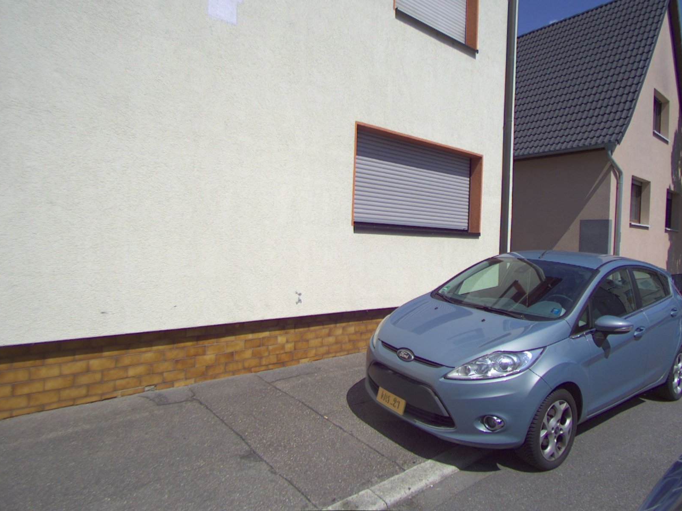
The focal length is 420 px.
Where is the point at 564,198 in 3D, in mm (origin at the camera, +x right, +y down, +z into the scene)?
(6151, -1517, 11512)

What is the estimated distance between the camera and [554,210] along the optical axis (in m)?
12.4

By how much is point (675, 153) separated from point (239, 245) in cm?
1598

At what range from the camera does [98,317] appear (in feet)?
11.8

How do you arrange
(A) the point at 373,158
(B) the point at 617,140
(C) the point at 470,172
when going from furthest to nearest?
(B) the point at 617,140 > (C) the point at 470,172 > (A) the point at 373,158

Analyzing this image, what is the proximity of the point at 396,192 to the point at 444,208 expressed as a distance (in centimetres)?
105

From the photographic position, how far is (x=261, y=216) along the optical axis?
4467mm

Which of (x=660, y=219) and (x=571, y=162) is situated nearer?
(x=571, y=162)

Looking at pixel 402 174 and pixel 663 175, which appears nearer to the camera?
pixel 402 174

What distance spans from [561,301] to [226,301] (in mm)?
3564

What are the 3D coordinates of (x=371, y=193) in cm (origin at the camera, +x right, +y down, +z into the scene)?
(39, -79, 562)

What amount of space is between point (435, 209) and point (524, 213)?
719cm

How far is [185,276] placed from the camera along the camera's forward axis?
4033 millimetres

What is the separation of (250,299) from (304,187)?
1.34m

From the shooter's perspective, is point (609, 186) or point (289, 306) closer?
point (289, 306)

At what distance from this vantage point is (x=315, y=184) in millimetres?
4873

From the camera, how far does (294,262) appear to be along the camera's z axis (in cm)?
475

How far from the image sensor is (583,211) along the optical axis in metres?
11.2

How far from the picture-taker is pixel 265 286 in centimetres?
453

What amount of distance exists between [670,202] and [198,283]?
15.7 m

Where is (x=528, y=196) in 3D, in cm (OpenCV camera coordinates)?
(549, -167, 1231)

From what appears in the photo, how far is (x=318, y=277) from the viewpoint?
4941mm

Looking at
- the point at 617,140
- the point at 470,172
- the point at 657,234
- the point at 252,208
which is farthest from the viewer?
the point at 657,234
